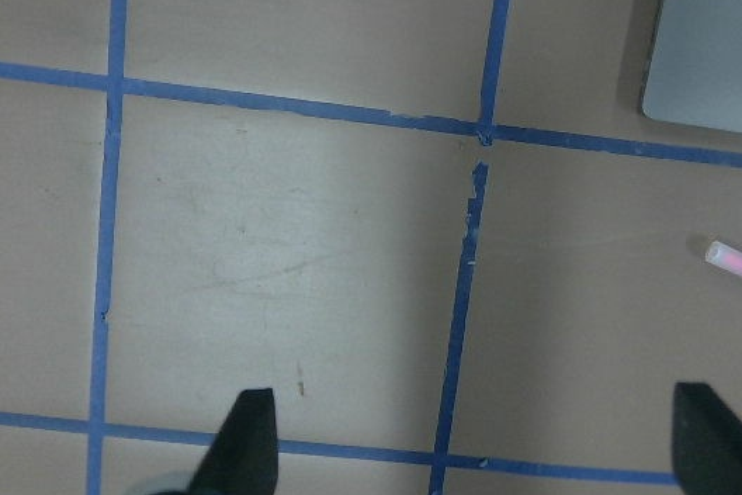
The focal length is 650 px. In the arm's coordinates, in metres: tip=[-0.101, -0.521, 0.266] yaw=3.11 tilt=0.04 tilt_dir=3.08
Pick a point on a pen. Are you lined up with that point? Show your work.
Pen: pixel (727, 258)
Going straight down, the gripper lands at: (423, 204)
Error right in the picture ≈ 0.205 m
Error up in the picture ≈ -0.041 m
Picture right, in the arm's axes = (cos(yaw), sin(yaw)) = (cos(3.11), sin(3.11)) = (-1.000, 0.032)
Picture up, in the arm's axes = (-sin(yaw), cos(yaw)) = (-0.032, -1.000)
Move = error right × picture right + error up × picture up = 0.205 × (-1.000, 0.032) + (-0.041) × (-0.032, -1.000) = (-0.204, 0.048) m
New position = tip + move = (-0.101, -0.521) + (-0.204, 0.048) = (-0.305, -0.473) m
Length of the move = √((-0.204)² + 0.048²) = 0.210 m
Lined up (within 0.02 m)? 0.210 ≥ 0.02, so no
